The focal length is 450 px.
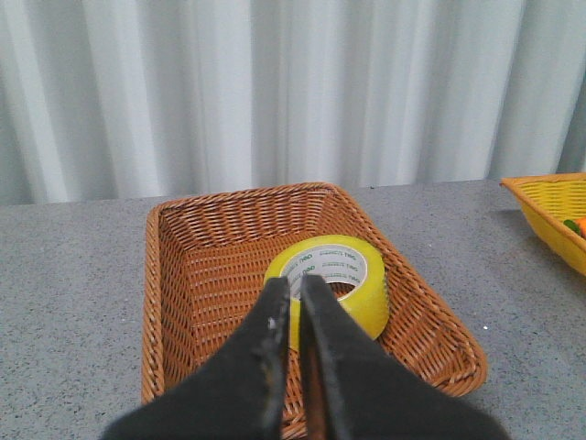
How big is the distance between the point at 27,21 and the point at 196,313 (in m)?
0.428

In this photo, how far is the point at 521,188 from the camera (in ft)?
2.003

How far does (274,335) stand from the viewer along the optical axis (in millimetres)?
82

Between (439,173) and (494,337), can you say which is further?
(439,173)

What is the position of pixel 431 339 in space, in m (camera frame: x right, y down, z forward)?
(0.109, 0.109, 0.359)

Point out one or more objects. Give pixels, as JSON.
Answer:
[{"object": "tape", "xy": [331, 278]}]

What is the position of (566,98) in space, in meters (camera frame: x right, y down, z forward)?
(0.455, -0.172, 0.761)

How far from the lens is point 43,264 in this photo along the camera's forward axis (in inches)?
20.88

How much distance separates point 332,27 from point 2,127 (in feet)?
1.617

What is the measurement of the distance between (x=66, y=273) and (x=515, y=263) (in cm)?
52.6

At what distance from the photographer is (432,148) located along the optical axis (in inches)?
30.43

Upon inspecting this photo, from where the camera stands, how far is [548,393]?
380 millimetres

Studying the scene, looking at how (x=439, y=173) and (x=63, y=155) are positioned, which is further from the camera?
(x=439, y=173)

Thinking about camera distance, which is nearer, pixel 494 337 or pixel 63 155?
pixel 494 337

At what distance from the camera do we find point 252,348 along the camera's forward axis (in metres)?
0.077

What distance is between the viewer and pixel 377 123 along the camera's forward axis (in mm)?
742

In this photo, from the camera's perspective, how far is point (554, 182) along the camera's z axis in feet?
2.013

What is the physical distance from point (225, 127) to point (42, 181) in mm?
285
